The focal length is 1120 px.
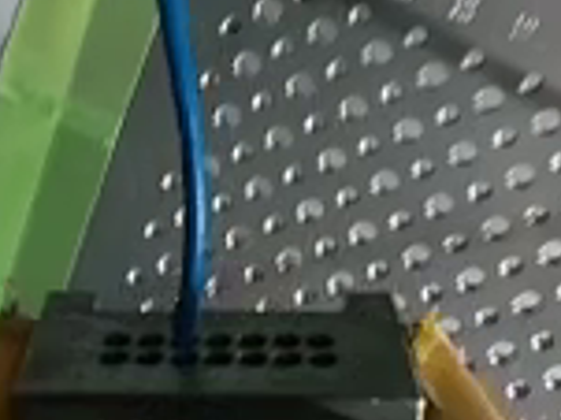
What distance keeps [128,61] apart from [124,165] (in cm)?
3.8

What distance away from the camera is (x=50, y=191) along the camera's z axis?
411mm

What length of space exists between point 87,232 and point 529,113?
0.163m

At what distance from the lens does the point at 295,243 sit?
0.400 meters

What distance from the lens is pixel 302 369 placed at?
11.9 cm

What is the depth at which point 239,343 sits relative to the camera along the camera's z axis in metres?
0.123

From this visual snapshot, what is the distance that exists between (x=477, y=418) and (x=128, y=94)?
11.56 inches

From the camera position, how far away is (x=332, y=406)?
0.375ft

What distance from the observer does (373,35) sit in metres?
0.378

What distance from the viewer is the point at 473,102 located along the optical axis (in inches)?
14.88

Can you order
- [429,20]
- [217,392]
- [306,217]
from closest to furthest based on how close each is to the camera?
[217,392]
[429,20]
[306,217]

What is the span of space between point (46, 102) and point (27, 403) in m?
0.300

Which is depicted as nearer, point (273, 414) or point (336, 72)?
point (273, 414)

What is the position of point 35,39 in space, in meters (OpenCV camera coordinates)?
(-0.089, -0.062, 0.399)

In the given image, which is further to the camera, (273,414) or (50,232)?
(50,232)

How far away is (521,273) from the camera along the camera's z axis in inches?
15.29

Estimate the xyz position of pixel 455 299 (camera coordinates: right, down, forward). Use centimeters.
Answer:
(6.0, 3.1, 39.5)

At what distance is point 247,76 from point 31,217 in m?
0.099

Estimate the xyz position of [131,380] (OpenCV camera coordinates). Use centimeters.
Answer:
(-1.6, 1.8, 11.6)

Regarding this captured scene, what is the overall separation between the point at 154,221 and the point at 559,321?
0.146 meters

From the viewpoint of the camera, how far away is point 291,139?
1.286 ft

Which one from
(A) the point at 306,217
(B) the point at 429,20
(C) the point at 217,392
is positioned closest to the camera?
(C) the point at 217,392

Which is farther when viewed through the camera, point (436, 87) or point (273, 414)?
point (436, 87)
